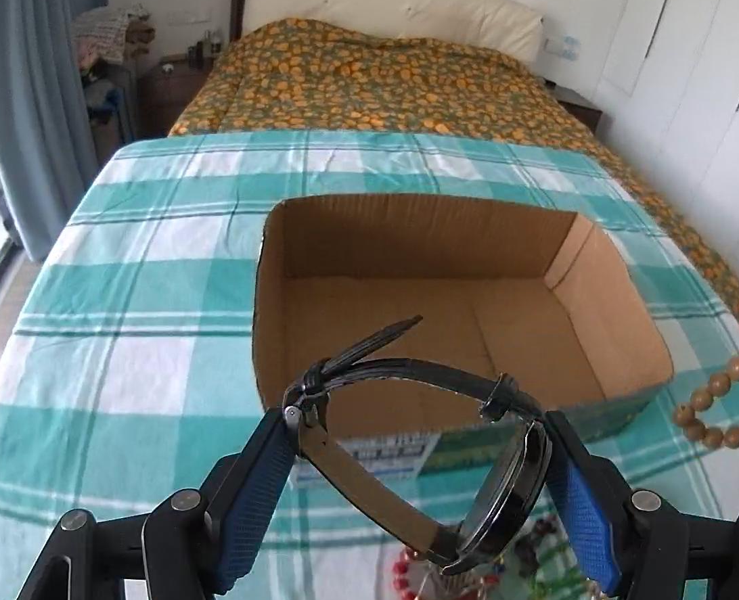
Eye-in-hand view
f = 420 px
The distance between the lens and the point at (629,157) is 7 ft.
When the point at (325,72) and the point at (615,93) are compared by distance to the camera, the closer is the point at (325,72).
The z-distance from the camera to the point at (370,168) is 2 ft.
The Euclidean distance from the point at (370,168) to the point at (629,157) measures 8 ft.
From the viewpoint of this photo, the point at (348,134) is 2 ft away.
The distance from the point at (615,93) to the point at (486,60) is 3 ft.
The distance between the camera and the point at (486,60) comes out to 6 ft.
